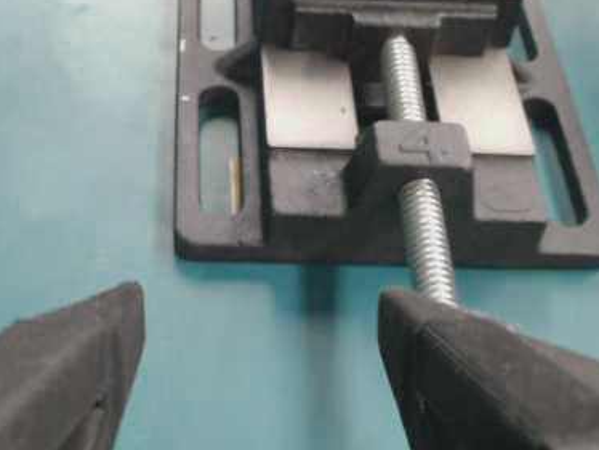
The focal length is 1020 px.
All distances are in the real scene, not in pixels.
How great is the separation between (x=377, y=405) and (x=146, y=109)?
0.527 ft

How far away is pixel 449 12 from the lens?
40.0 centimetres

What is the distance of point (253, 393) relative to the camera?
33.3 centimetres

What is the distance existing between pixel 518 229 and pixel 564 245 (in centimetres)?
2.5

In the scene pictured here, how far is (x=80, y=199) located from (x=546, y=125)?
0.197 meters

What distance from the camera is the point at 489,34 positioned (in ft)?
1.336

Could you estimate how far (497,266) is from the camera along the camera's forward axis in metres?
0.380

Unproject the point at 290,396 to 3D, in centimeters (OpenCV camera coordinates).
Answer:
(-0.3, 5.6, 33.4)

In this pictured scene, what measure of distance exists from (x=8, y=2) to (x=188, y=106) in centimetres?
11.0

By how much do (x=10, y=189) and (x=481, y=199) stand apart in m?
0.173

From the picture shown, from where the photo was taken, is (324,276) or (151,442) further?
(324,276)

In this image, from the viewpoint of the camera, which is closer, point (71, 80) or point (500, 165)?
point (500, 165)

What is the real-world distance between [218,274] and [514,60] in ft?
0.550

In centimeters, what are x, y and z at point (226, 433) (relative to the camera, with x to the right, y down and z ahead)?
(-2.3, 6.6, 32.2)

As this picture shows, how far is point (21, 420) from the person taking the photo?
10.3cm

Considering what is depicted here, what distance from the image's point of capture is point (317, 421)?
32.9cm

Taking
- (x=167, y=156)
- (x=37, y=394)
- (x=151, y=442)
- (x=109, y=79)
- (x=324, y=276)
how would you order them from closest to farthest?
(x=37, y=394) < (x=151, y=442) < (x=324, y=276) < (x=167, y=156) < (x=109, y=79)

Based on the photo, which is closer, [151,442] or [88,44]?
[151,442]

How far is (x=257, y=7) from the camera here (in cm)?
41.6

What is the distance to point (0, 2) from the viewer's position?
45.1 cm

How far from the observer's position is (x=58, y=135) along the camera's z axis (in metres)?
0.400

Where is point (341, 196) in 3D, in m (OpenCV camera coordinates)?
(0.015, -0.010, 0.360)

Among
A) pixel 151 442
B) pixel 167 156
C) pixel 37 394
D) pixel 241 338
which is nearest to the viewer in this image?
pixel 37 394
